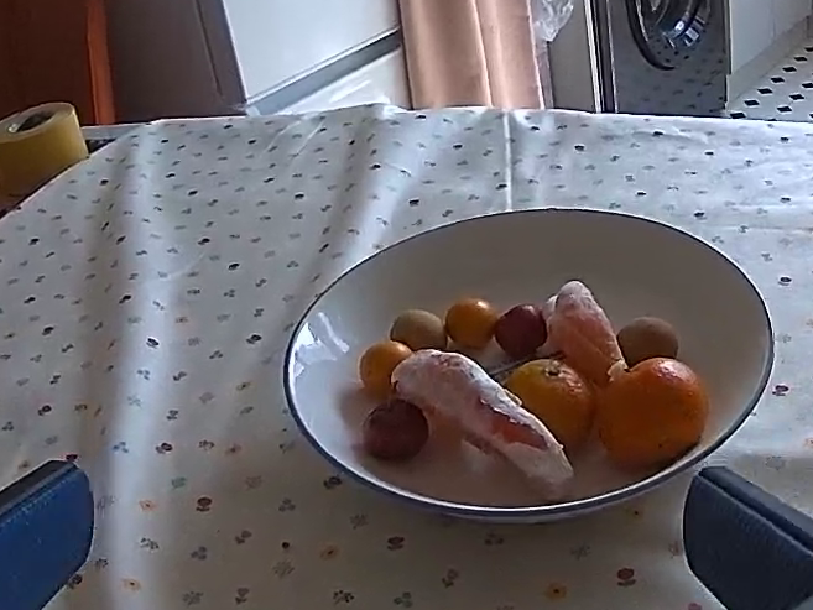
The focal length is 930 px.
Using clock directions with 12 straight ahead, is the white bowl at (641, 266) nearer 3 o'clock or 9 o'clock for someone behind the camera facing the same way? 3 o'clock
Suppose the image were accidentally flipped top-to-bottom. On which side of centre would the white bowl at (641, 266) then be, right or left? right
